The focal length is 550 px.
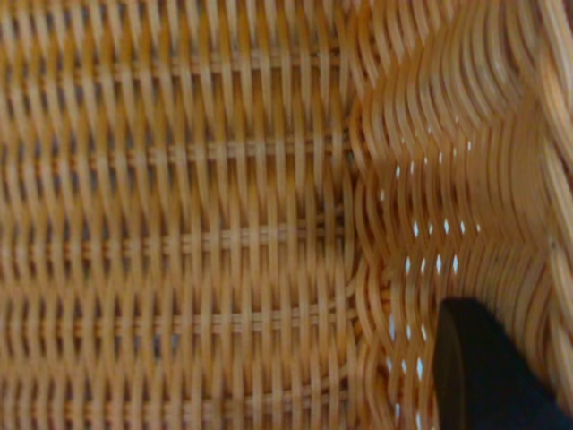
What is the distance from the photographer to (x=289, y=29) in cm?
18.3

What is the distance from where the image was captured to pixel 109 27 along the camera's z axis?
0.189 m

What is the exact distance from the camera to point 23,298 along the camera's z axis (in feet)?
0.633

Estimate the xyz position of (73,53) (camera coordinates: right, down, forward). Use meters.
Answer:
(-0.075, -0.058, 0.190)

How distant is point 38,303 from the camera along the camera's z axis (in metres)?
0.193

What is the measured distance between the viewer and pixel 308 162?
0.184 m

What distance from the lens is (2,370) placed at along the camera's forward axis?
0.191 meters

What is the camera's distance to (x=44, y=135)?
0.629ft

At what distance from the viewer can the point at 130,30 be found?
18.8 cm

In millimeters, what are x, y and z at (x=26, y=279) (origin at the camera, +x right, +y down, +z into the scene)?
(-92, 20, 193)

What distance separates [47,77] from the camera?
19.0 centimetres
